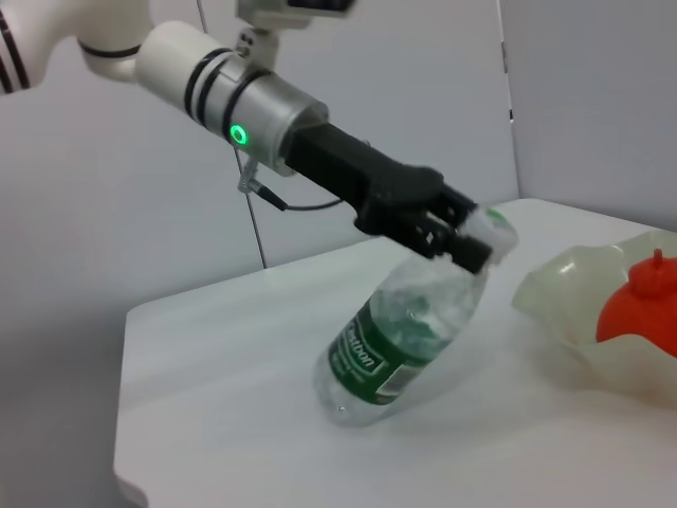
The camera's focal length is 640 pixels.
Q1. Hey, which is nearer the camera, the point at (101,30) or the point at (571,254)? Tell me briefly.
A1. the point at (101,30)

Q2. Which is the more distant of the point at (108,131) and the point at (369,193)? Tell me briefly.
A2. The farther one is the point at (108,131).

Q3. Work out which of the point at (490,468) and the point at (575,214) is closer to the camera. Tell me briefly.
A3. The point at (490,468) sits closer.

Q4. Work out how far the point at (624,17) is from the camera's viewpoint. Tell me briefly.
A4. The camera is 0.712 metres from the point at (624,17).

